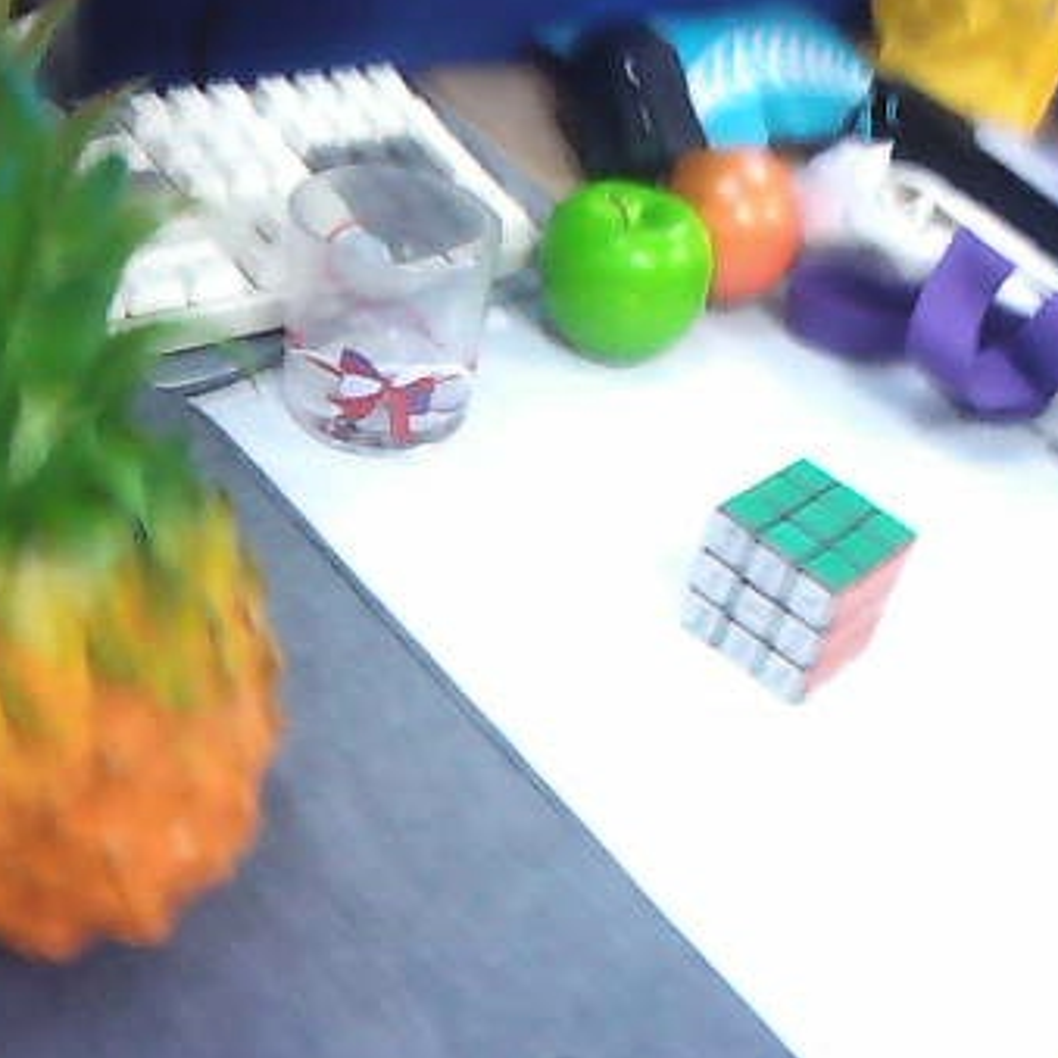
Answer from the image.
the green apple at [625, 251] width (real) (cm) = 7.6
